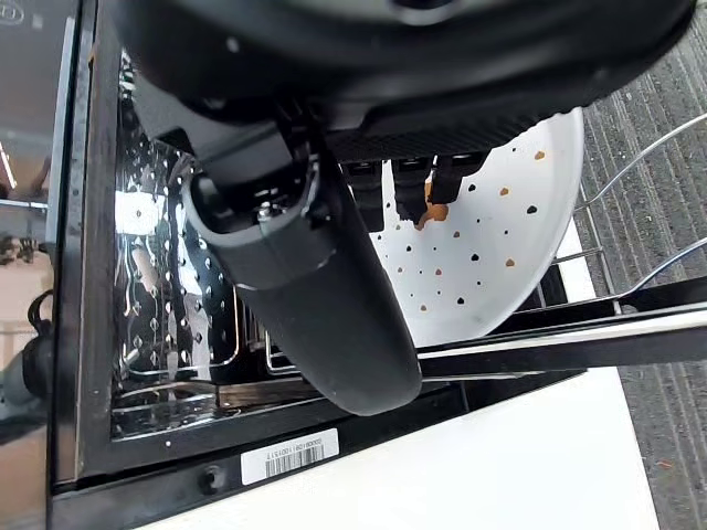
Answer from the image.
Pixel (600, 341) — depth (mm)? Write numbers in words.
One hundred seven millimetres

Of pixel (404, 374) and pixel (298, 443), which has the smaller depth?
Pixel (404, 374)

In this photo, does pixel (450, 144) lie less than 170 millimetres from the point the shot was taken from? Write 1 for yes and 0 for no.
1

